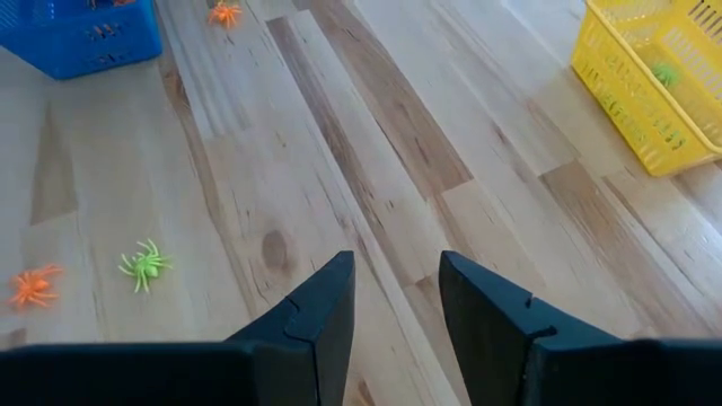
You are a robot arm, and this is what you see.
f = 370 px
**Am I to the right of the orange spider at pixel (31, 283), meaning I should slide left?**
Yes.

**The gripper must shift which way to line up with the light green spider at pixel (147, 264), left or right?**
Left.

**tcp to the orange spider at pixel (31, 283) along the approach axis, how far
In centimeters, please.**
10.4 cm.

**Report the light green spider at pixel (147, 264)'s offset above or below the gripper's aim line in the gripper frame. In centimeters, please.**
6.7 cm down.

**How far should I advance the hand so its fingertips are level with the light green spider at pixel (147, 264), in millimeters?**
114 mm.

